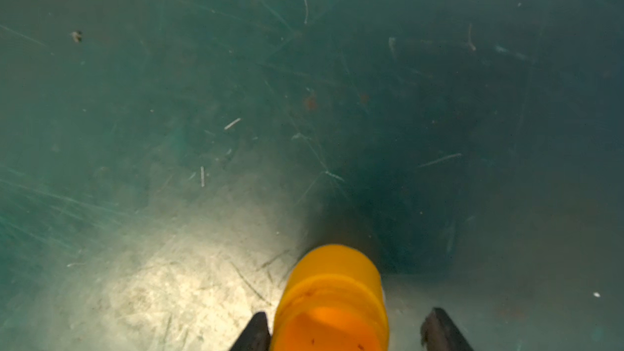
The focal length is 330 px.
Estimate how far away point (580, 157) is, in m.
0.111
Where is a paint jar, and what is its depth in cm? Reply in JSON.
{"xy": [329, 331], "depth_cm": 8.3}
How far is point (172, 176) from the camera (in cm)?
11.6
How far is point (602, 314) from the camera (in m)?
0.115
